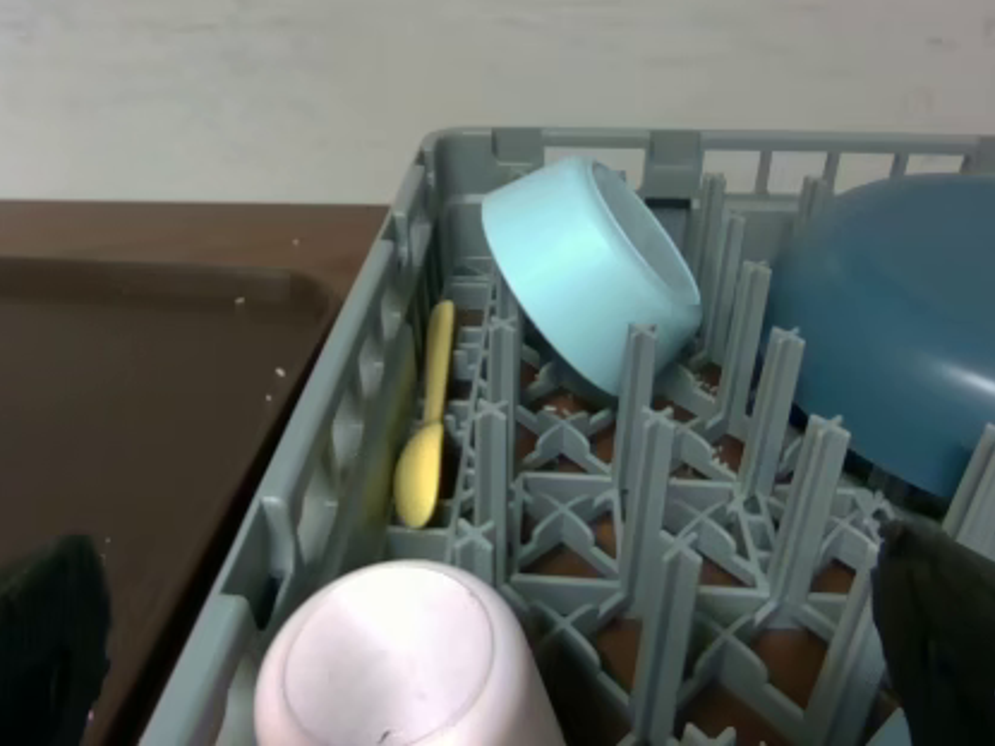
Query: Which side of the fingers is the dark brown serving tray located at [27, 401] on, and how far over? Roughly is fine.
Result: Left by 9 in
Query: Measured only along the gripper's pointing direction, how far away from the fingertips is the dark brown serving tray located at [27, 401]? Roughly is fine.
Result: 11 in
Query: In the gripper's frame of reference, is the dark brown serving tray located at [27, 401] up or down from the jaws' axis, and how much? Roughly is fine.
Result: Down by 6 in
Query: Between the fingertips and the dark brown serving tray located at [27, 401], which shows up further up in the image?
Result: The dark brown serving tray located at [27, 401]
